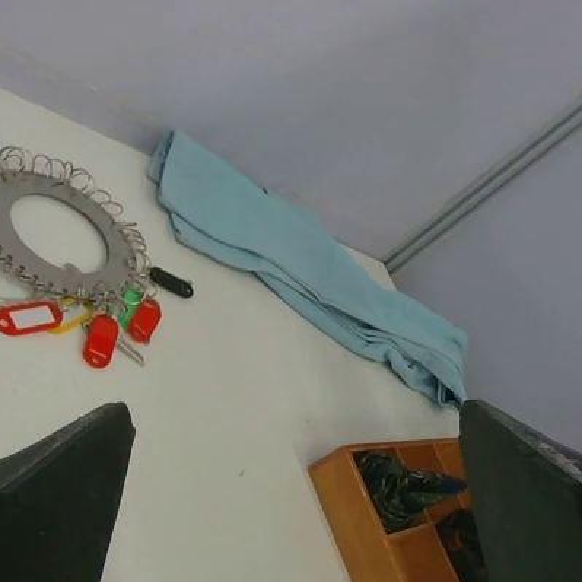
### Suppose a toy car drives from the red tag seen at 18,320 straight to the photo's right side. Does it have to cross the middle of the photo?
yes

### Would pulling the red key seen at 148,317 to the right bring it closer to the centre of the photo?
yes

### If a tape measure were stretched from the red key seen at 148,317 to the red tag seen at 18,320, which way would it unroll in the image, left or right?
left

